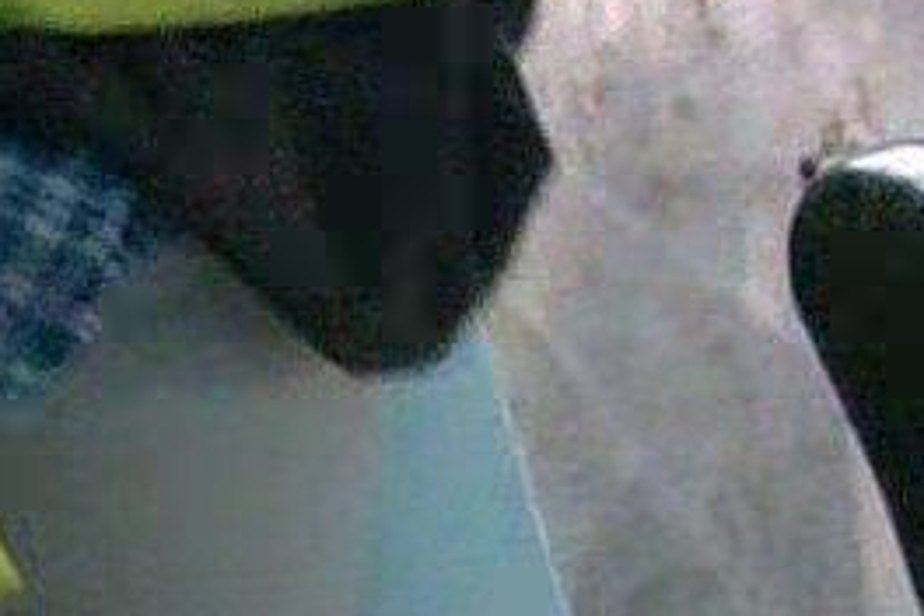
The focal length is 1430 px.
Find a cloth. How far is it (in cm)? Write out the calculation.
Pixel: (33, 225)
Endpoints: (31, 141), (41, 403)
Size in the image = √((41 - 31)² + (403 - 141)²) = 262 px
Physical size ≈ 5.9 cm
Depth = focal length × physical size / size in the image = 1430 × 5.9 / 262 = 32.2 cm
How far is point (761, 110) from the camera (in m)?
1.341
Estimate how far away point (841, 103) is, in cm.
134.0
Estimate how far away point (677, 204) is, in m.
1.248
